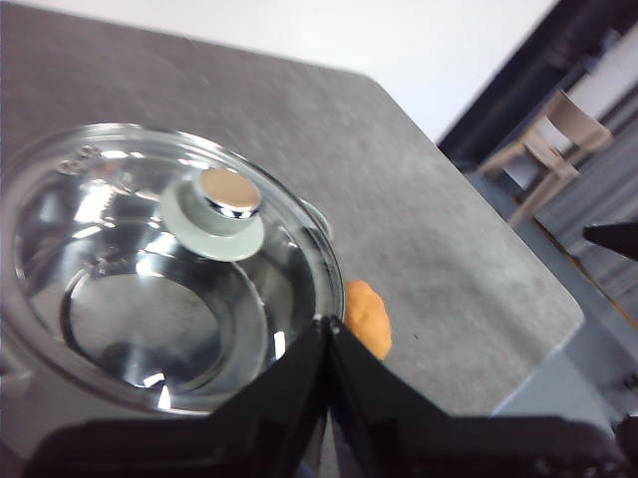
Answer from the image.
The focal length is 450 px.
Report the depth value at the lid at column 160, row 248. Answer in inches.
16.2
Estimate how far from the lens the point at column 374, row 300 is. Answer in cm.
50.8
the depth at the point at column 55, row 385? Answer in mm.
227
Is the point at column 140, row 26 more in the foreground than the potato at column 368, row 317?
Nope
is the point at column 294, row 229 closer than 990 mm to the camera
Yep
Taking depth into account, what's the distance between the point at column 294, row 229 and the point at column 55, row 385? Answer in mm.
226
